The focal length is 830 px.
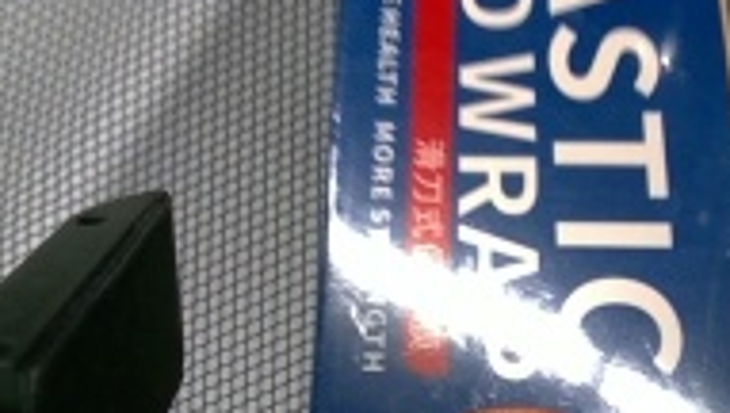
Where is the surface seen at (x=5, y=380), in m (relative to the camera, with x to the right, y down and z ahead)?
(-0.027, 0.013, 0.065)

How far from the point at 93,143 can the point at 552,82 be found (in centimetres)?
15.7

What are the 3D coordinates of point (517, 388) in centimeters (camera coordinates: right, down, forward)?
(1.8, 2.1, 9.6)

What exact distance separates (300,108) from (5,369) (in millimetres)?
157

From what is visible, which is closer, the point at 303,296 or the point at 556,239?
the point at 556,239

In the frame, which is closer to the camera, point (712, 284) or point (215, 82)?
point (712, 284)

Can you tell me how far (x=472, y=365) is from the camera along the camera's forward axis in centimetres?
9.8

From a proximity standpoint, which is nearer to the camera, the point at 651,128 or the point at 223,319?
the point at 651,128

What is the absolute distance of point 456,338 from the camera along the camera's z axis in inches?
3.90

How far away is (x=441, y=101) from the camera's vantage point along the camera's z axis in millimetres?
108

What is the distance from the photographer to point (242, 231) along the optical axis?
215mm

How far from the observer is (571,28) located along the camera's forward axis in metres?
0.108

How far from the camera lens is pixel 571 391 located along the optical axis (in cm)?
9.5

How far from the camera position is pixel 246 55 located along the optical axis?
22.2 cm

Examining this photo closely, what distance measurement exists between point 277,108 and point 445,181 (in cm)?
12.0

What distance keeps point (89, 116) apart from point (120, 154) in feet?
0.049

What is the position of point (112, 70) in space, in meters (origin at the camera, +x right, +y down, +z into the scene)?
(-0.069, -0.038, 0.232)

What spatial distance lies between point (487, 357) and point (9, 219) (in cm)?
17.4

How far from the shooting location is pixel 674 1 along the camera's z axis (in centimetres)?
10.6

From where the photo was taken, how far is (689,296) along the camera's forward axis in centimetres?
9.6

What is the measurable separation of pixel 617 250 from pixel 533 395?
0.020 metres
